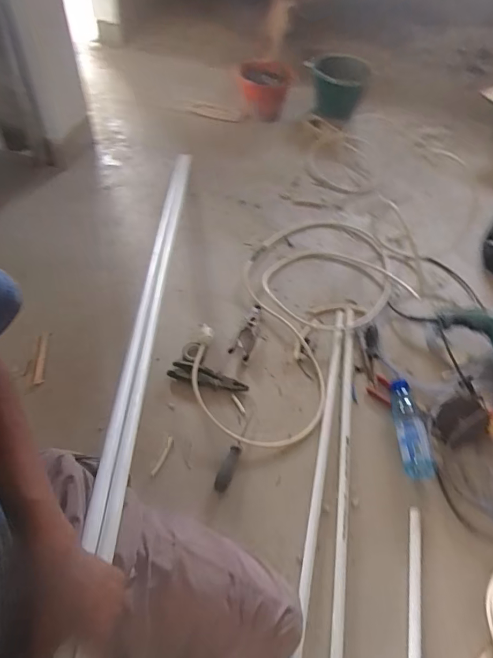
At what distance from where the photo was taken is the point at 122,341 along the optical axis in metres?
1.081

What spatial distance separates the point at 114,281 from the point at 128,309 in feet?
0.362

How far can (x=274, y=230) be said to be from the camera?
52.36 inches

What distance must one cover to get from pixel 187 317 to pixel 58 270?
0.393 m

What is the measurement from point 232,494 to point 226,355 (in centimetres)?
32.2

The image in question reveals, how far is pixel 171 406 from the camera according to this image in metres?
0.943

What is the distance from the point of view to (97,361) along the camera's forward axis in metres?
1.040

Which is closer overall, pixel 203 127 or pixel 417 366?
pixel 417 366

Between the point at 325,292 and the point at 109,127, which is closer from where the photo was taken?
the point at 325,292

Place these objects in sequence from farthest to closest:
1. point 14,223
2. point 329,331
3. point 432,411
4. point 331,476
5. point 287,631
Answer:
point 14,223 → point 329,331 → point 432,411 → point 331,476 → point 287,631

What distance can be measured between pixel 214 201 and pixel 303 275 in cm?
38.6

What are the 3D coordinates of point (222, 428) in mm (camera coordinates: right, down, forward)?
(-52, 216, 918)

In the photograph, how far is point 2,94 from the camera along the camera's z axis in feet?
4.263

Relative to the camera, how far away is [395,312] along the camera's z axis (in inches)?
45.93

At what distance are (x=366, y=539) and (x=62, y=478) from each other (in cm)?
64.9

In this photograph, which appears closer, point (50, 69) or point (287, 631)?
point (287, 631)

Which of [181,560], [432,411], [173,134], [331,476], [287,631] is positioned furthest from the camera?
[173,134]

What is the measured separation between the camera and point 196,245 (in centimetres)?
121.9

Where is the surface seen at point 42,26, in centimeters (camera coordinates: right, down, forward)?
(-56.7, -84.0, 119.7)

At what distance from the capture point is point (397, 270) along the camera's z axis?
1268 millimetres

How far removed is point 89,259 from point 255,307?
0.493 metres

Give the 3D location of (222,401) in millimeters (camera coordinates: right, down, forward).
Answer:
(-54, 163, 957)

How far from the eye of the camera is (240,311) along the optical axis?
3.637ft
